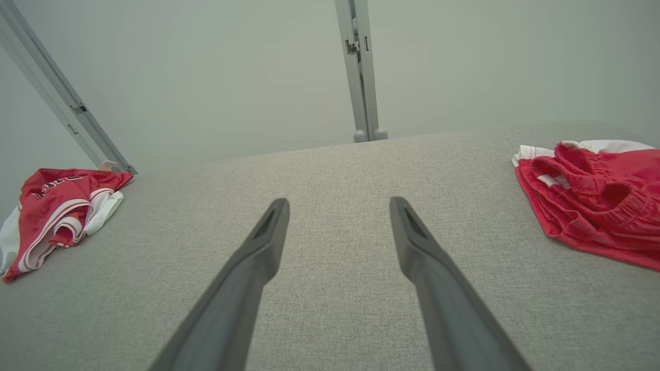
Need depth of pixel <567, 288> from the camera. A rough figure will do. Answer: around 201mm
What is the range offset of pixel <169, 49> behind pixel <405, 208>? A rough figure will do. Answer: around 654mm
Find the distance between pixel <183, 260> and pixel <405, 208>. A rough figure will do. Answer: around 310mm
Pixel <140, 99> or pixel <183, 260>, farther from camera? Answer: pixel <140, 99>
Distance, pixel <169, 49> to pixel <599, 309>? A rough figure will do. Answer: around 1029mm
